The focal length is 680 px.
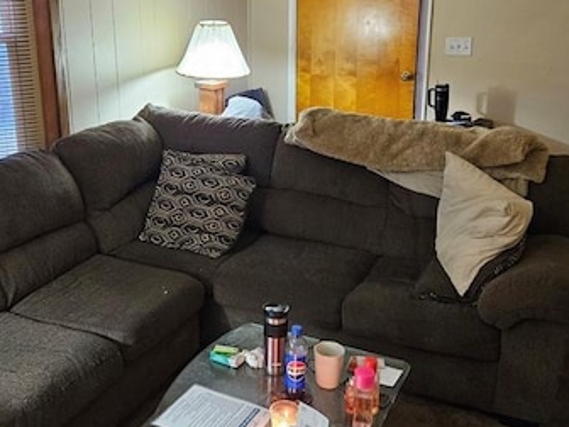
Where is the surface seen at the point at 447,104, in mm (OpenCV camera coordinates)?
(1077, -728, 4518)

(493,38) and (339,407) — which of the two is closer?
(339,407)

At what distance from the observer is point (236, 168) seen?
319 cm

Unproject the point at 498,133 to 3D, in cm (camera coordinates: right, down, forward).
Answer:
(87, -33, 281)

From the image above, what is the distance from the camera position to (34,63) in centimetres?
337

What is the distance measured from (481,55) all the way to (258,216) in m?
2.11

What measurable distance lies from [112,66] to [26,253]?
145 cm

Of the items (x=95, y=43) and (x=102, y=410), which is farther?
(x=95, y=43)

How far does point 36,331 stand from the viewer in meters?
2.32

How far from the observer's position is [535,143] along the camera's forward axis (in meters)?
2.80

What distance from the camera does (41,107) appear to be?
3.43 m

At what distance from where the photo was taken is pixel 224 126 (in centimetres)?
333

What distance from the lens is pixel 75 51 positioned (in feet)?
11.3

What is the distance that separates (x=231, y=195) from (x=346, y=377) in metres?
1.22

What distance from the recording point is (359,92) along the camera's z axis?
15.7 ft

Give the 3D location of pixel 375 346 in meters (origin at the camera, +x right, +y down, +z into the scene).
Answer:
(0.35, 0.51, 2.68)

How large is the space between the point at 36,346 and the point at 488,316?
1538mm

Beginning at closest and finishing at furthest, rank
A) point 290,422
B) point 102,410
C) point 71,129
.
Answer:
1. point 290,422
2. point 102,410
3. point 71,129

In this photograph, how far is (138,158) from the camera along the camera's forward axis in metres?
3.22

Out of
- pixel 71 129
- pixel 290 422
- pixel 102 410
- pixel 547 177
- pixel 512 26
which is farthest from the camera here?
pixel 512 26

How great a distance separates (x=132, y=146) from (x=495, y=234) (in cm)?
170

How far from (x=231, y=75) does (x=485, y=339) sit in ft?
7.25

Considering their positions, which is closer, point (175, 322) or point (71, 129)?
point (175, 322)
